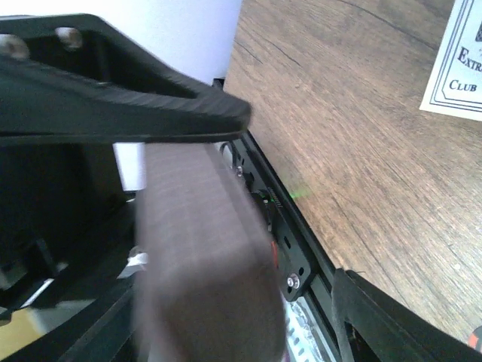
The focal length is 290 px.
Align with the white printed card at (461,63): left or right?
right

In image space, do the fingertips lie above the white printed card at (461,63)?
no

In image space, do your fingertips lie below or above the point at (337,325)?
above

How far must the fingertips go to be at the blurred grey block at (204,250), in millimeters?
57mm

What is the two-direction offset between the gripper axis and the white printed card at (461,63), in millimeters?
right 108mm, up 63mm

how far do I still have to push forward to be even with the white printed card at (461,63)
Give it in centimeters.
8.6cm

